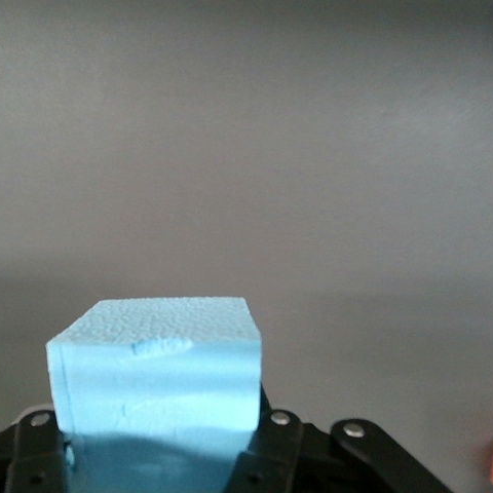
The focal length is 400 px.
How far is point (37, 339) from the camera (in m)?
0.48
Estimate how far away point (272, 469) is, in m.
0.09
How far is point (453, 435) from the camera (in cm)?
46.2
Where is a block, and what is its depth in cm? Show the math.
Position in the image: (155, 377)
Opposite edges: (52, 395), (259, 395)
Span in pixels = 259 - 52 = 207 px
Physical span ≈ 5.4 cm
Distance = focal length · physical span / span in pixels = 400 · 5.4 / 207 = 10.4 cm
